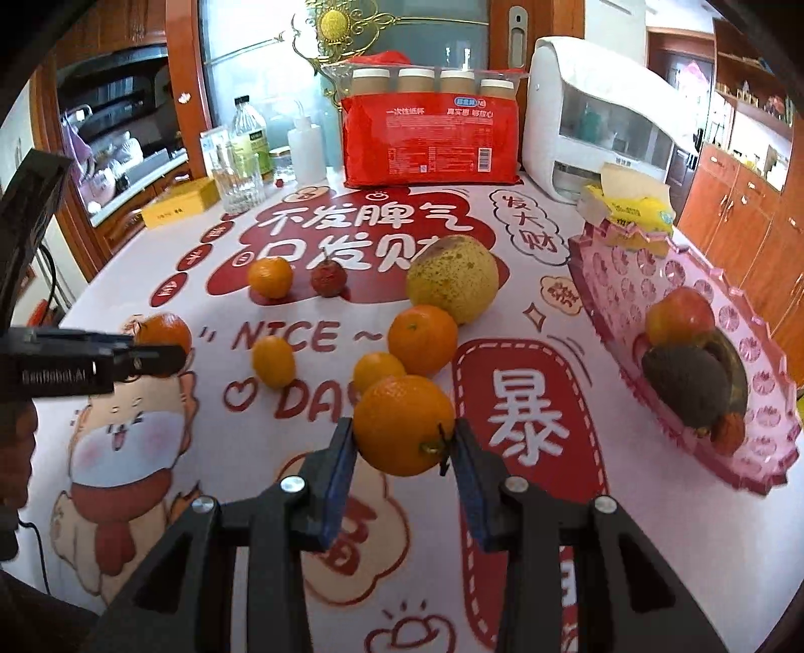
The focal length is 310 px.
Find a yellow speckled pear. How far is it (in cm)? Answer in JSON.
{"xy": [453, 279], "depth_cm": 19.6}
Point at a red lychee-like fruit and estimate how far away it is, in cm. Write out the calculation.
Location: (328, 279)
Opposite edges: (316, 265), (342, 294)
Size in pixels = sqrt((342 - 316)**2 + (294 - 265)**2) = 39 px
True size ~ 3.3 cm
Depth = focal length * true size / size in pixels = 310 * 3.3 / 39 = 26.2 cm
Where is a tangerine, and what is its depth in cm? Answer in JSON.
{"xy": [270, 278], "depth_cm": 23.8}
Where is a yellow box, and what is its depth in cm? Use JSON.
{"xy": [179, 209], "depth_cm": 43.5}
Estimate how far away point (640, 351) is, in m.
0.210
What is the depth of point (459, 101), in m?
0.339
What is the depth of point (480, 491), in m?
0.075
